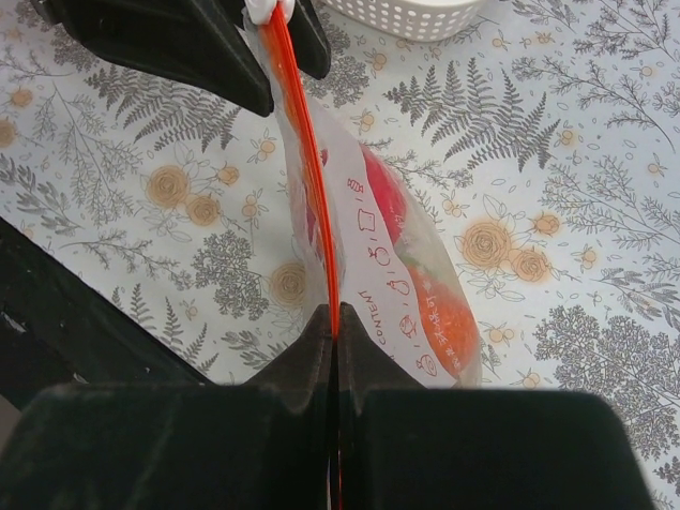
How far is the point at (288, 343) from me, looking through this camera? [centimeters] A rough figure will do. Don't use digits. Thirty-six centimetres.
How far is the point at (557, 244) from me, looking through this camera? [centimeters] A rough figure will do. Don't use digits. Thirty-six centimetres.
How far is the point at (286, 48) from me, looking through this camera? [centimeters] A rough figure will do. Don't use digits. Twelve centimetres.
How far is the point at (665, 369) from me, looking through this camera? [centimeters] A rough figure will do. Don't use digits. Thirty-four centimetres.
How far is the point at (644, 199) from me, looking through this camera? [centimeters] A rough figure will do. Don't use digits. Thirty-six centimetres.
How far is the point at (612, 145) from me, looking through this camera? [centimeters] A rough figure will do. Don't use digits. Thirty-seven centimetres.
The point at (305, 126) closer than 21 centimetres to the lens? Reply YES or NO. YES.
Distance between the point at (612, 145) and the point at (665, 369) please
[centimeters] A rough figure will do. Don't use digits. Twenty centimetres.
